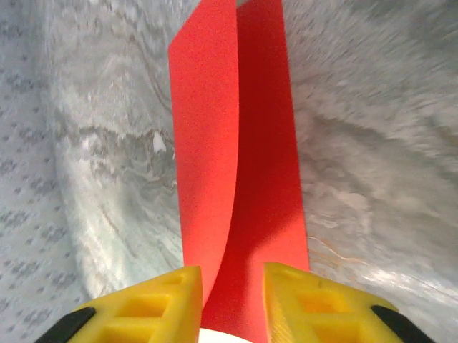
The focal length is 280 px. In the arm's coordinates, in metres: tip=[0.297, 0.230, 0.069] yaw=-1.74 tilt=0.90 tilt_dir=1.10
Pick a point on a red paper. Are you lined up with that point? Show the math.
Red paper: at (240, 198)
Spot straight below the gripper: (323, 232)
Error right in the image: about -0.051 m
Error up in the image: about 0.006 m
Image right, in the arm's axes = (cos(yaw), sin(yaw)) = (cos(-1.74), sin(-1.74)) = (-0.168, -0.986)
Image up, in the arm's axes = (-sin(yaw), cos(yaw)) = (0.986, -0.168)
Move = error right * image right + error up * image up = -0.051 * (-0.168, -0.986) + 0.006 * (0.986, -0.168) = (0.014, 0.049) m
Target = tip + move = (0.297, 0.230) + (0.014, 0.049) = (0.311, 0.279) m
Length of the move = sqrt(0.014^2 + 0.049^2) = 0.051 m
Lined up (within 0.02 m)? 0.051 >= 0.02, so no
